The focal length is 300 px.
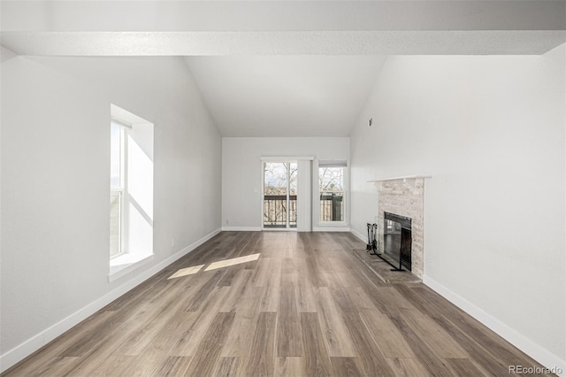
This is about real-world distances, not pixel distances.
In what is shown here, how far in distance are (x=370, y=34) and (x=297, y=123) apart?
5.92m

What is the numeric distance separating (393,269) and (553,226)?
8.01 ft

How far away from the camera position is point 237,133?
8281mm

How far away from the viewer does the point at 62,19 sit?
5.90ft

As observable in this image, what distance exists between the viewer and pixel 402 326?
8.36ft

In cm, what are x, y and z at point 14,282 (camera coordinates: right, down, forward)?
(-179, 63, 201)

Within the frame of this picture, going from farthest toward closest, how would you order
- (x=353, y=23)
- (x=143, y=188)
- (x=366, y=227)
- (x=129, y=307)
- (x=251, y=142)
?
(x=251, y=142)
(x=366, y=227)
(x=143, y=188)
(x=129, y=307)
(x=353, y=23)

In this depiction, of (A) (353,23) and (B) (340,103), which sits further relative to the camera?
(B) (340,103)

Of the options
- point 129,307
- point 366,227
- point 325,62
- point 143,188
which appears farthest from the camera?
point 366,227

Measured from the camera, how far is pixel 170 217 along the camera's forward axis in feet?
15.2

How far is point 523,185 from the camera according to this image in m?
2.21

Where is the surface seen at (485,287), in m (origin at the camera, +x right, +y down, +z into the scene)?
(1.76, 0.86, 2.62)

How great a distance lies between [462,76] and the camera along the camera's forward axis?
298cm

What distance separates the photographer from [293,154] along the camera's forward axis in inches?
335

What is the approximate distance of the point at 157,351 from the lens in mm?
2160

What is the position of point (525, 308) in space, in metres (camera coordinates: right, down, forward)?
(1.75, 0.86, 2.18)

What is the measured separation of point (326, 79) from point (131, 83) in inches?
148

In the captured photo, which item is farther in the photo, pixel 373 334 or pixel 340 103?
pixel 340 103

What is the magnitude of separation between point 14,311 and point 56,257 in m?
0.45

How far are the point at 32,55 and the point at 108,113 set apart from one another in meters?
0.98

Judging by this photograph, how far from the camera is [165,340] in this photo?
2318 mm

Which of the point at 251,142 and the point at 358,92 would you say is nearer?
the point at 358,92

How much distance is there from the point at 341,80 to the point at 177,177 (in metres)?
3.68
